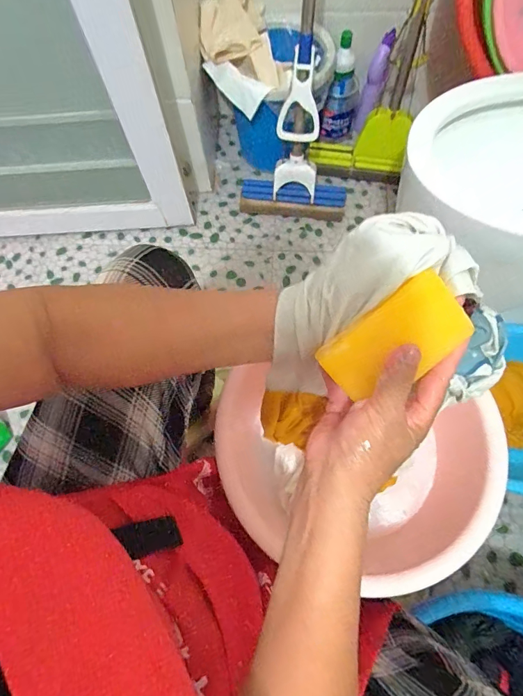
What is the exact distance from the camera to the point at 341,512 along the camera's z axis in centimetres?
26.1

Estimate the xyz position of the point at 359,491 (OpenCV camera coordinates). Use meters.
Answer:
(0.067, 0.098, 0.265)

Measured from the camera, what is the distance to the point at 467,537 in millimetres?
478

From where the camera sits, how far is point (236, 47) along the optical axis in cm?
86.9

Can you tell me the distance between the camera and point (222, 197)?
109.5 cm

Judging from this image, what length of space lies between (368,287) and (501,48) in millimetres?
771

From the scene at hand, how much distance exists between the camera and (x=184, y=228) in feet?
3.45

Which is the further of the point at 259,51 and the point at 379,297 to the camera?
the point at 259,51

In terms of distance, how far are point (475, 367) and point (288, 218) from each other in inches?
32.53

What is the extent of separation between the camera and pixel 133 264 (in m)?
0.37

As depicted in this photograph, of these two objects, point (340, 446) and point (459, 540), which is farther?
point (459, 540)

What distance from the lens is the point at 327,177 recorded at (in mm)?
1077

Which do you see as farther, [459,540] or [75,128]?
[75,128]

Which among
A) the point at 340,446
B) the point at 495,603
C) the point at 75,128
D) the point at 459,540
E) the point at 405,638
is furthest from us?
the point at 75,128

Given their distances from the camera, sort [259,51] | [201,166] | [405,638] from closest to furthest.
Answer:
[405,638] < [259,51] < [201,166]

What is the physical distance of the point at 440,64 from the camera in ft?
2.91

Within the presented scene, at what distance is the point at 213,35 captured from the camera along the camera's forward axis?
37.20 inches

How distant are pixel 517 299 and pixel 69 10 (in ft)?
2.63

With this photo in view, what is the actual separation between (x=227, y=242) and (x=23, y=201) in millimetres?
499

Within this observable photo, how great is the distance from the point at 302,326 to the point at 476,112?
0.65 m

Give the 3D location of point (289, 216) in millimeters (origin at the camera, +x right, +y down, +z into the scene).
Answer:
(75, -352, 1040)

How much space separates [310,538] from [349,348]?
0.452ft

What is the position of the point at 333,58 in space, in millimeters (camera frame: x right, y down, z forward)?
(165, -665, 892)
